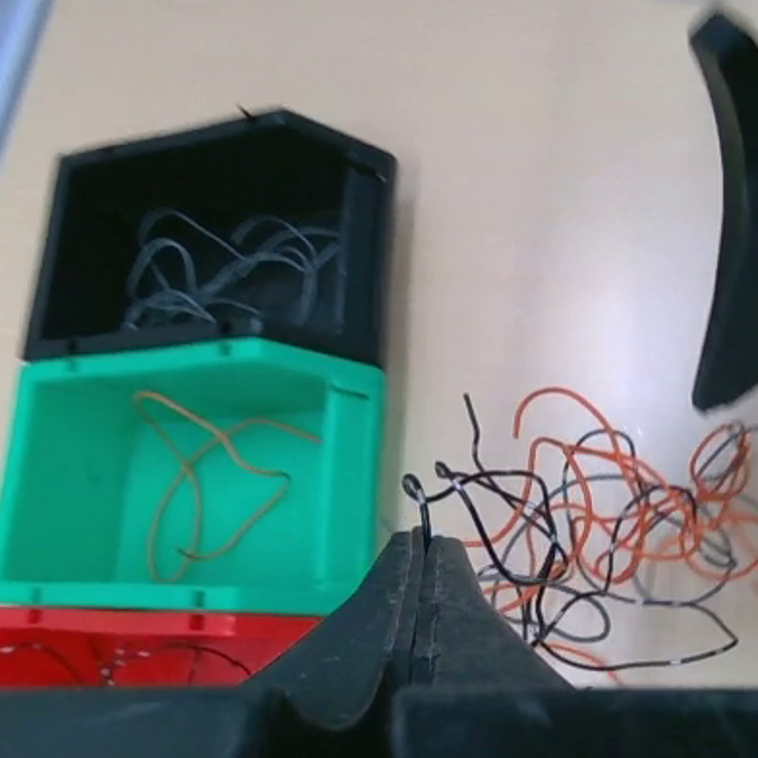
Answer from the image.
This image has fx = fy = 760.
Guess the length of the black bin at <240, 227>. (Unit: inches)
7.1 in
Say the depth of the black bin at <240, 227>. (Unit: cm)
44.8 cm
